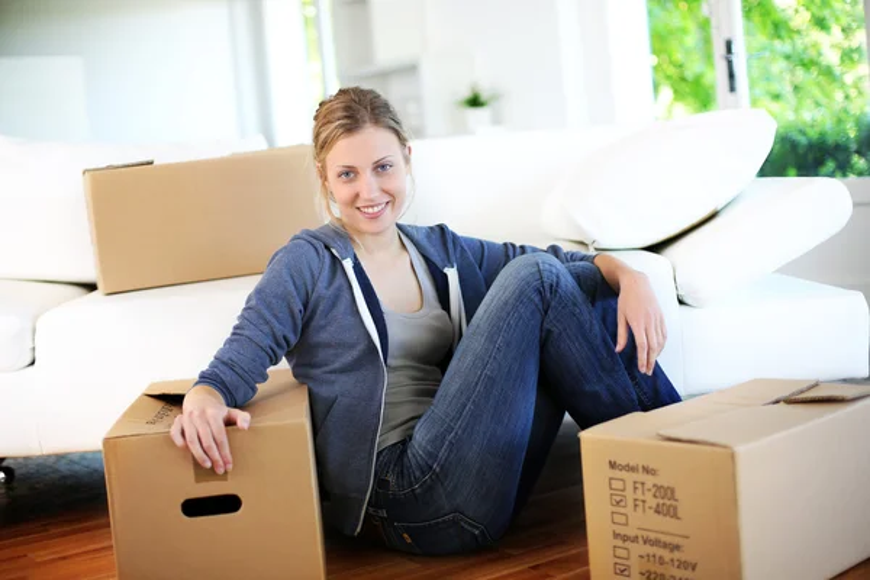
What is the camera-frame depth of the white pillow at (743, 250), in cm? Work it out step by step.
Edge pixels: (675, 280), (843, 182)
True size parallel to the image plane ~ 36.4 cm
Apparent size = sqrt((843 - 675)**2 + (280 - 182)**2) = 194 px
Focal length ~ 1100 px
Depth = focal length * true size / apparent size = 1100 * 36.4 / 194 = 206.4 cm
